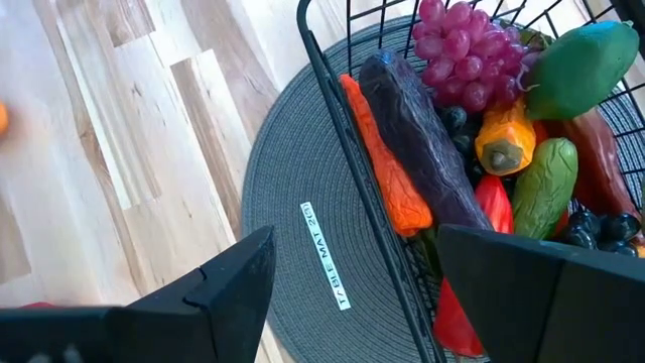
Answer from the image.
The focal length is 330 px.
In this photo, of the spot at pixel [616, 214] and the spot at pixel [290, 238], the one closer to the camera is the spot at pixel [616, 214].
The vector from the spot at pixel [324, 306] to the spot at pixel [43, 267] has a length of 0.254 meters.
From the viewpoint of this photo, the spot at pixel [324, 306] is 0.282 meters away.
